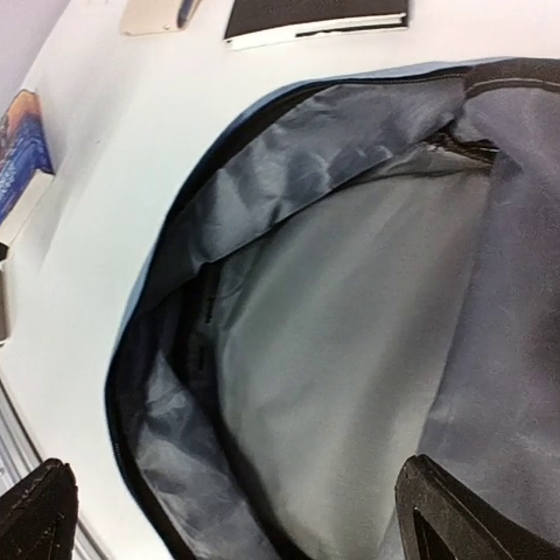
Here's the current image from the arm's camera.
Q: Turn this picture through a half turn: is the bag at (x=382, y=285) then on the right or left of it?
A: left
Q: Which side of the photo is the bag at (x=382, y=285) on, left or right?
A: right
